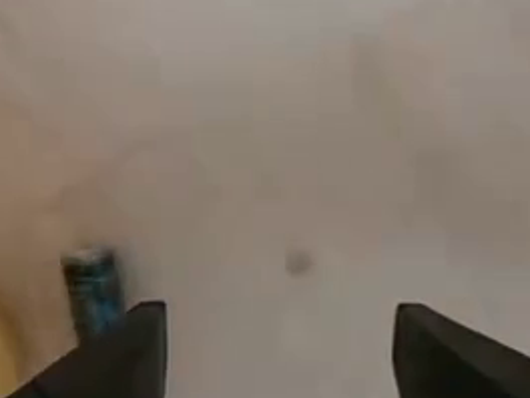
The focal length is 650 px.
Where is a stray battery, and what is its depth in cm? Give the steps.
Pixel: (91, 290)
Edges: (69, 298), (124, 287)
Apparent span = sqrt((124 - 69)**2 + (298 - 287)**2) = 56 px
Physical span ~ 1.5 cm
Distance from the camera = focal length * physical span / apparent span = 650 * 1.5 / 56 = 17.4 cm
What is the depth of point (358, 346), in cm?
16.6
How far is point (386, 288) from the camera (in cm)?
16.2
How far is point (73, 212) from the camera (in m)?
0.173
